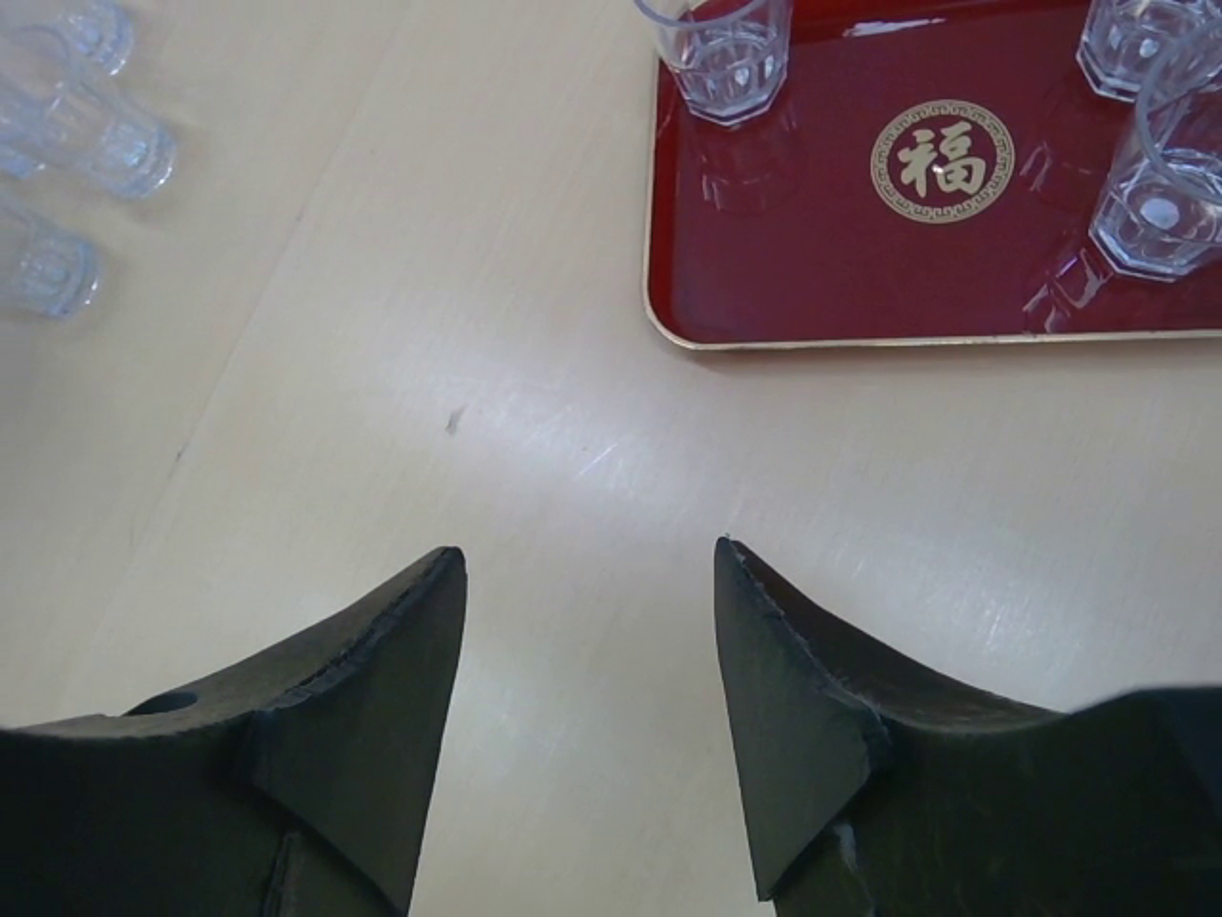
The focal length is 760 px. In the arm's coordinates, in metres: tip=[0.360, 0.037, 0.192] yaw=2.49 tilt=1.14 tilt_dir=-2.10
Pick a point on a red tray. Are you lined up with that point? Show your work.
Red tray: at (791, 234)
Spot straight below the gripper: (709, 610)
Gap right in the picture: about 0.043 m
Gap up in the picture: about 0.153 m
Picture right, in the arm's axes = (cos(yaw), sin(yaw)) = (cos(2.49), sin(2.49)) = (-0.795, 0.606)
Picture up, in the arm's axes = (-sin(yaw), cos(yaw)) = (-0.606, -0.795)
Move = gap right * picture right + gap up * picture up = 0.043 * (-0.795, 0.606) + 0.153 * (-0.606, -0.795) = (-0.127, -0.096) m
New position = tip + move = (0.360, 0.037) + (-0.127, -0.096) = (0.233, -0.059) m
Distance to move = sqrt((-0.127)^2 + (-0.096)^2) = 0.159 m
Lined up (within 0.02 m)? 0.159 >= 0.02, so no
